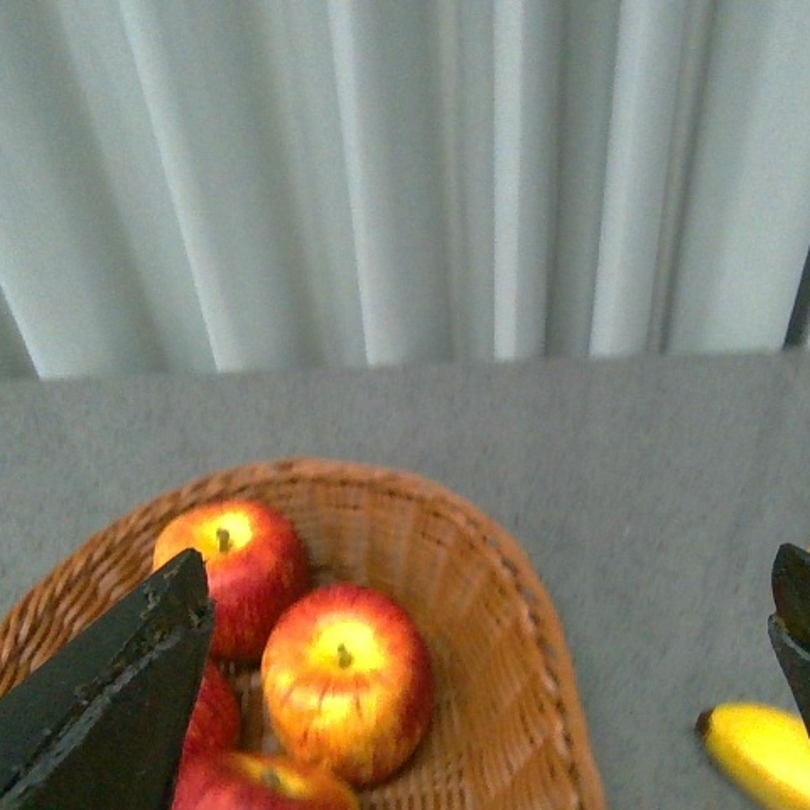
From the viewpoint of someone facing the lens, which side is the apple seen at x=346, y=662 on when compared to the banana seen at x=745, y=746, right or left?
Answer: Right.
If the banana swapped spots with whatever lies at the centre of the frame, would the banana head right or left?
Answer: Left.
